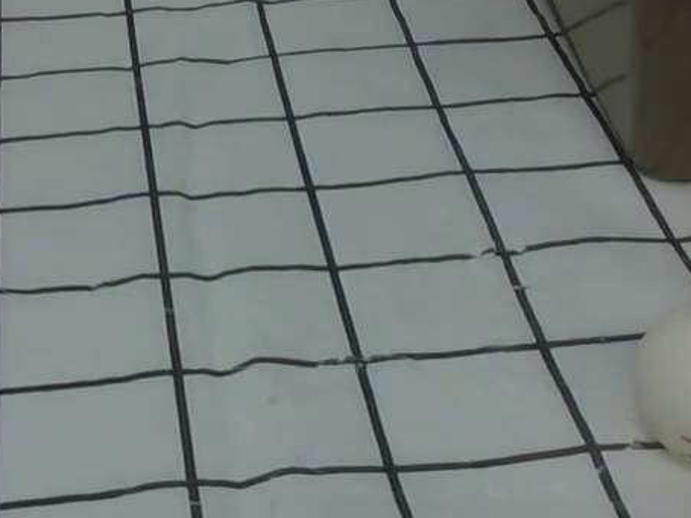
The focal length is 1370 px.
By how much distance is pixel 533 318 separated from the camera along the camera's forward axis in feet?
1.31

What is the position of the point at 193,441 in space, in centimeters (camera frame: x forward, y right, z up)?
(35.5, -3.9, -4.8)

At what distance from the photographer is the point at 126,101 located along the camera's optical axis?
0.48 meters

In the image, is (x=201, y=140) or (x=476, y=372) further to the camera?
(x=201, y=140)

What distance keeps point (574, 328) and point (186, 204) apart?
127 mm

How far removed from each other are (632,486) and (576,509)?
0.02 m

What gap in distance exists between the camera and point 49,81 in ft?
1.62

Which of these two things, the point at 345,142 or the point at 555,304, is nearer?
the point at 555,304

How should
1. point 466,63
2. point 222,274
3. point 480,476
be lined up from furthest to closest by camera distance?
point 466,63
point 222,274
point 480,476

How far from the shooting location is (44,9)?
533mm

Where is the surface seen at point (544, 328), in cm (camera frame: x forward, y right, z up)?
(39.5, 5.5, -2.0)

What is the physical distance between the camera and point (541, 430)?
14.29 inches

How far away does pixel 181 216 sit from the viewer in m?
0.43

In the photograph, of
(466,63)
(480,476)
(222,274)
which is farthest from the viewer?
(466,63)

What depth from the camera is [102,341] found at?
384 millimetres

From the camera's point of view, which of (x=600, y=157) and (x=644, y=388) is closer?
(x=644, y=388)

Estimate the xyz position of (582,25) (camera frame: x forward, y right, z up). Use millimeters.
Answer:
(484, 79, 78)

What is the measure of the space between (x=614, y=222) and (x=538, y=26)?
0.402 ft

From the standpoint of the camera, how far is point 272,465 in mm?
348

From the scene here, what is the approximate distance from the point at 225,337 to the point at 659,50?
0.15 m

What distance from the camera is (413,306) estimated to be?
0.40m

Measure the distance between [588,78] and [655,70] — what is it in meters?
0.08

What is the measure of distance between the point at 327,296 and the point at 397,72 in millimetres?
130
